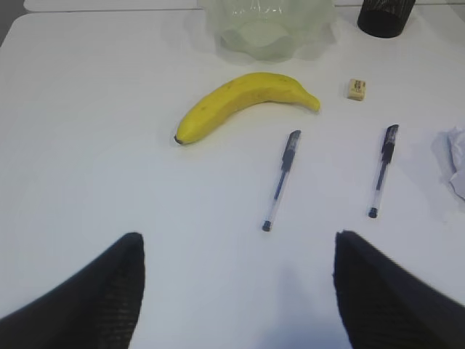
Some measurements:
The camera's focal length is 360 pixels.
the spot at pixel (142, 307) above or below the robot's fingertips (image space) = Below.
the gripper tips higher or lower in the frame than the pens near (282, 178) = Lower.
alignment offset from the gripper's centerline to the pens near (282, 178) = Right 5 cm, then down 10 cm.
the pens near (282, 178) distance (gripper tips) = 31 cm.
